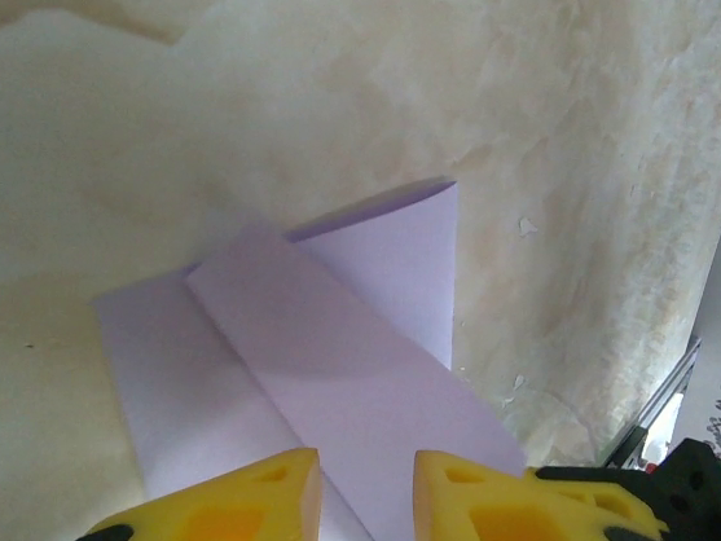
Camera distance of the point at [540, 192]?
182 millimeters or so.
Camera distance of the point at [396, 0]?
108 millimeters or so.
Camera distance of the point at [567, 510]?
67 millimeters or so.
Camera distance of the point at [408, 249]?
134 millimeters or so.
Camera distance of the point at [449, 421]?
119 millimeters or so.
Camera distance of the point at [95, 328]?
80 millimeters or so.
